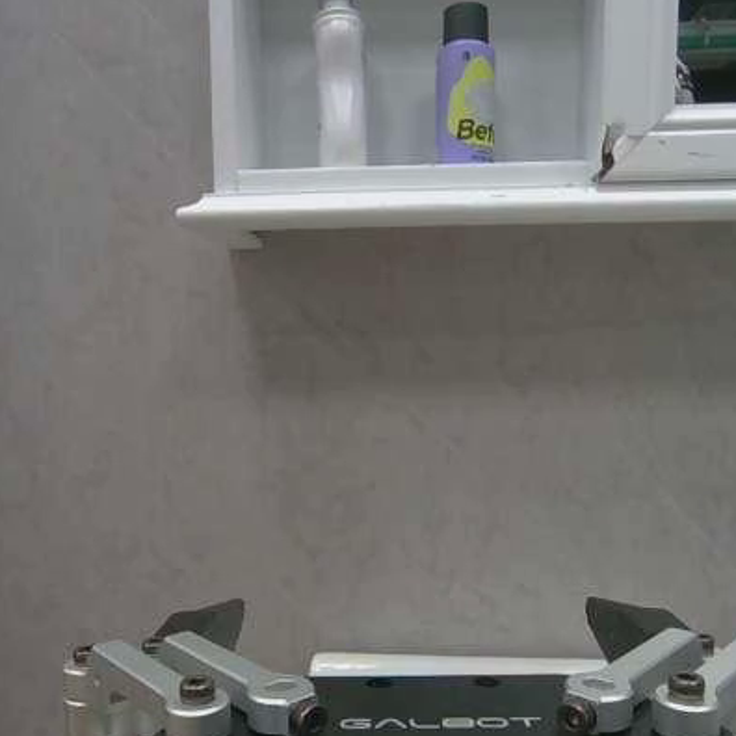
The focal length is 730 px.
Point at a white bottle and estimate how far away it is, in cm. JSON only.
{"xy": [335, 25], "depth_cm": 53.6}
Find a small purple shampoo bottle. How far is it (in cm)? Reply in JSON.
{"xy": [469, 54], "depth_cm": 52.0}
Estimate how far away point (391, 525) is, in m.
0.649
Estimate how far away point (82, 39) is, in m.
0.622
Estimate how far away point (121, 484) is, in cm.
66.9
